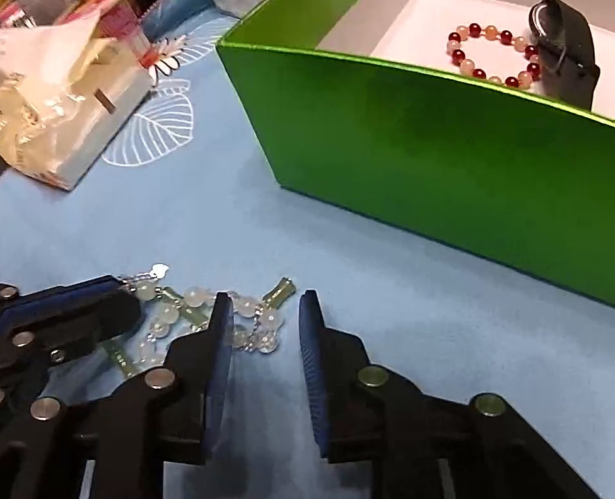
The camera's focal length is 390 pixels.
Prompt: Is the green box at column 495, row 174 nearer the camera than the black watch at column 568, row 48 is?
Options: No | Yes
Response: Yes

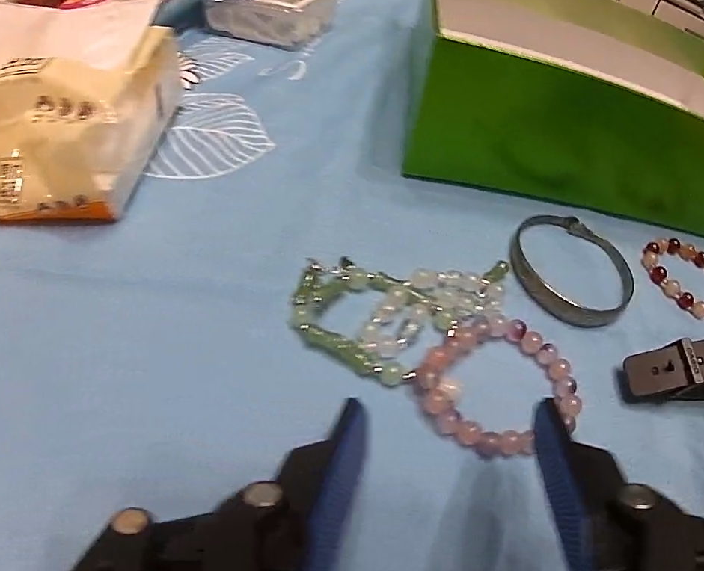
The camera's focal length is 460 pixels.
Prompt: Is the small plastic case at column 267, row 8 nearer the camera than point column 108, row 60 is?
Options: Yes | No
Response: No

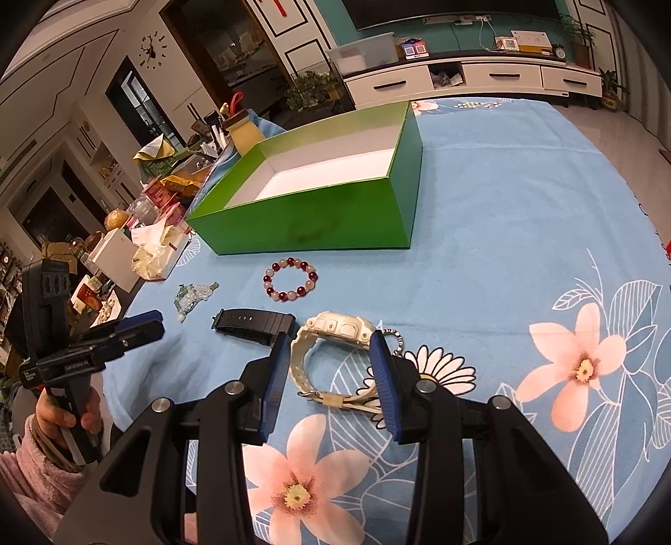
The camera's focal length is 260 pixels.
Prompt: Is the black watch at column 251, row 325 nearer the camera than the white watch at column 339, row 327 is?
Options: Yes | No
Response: No

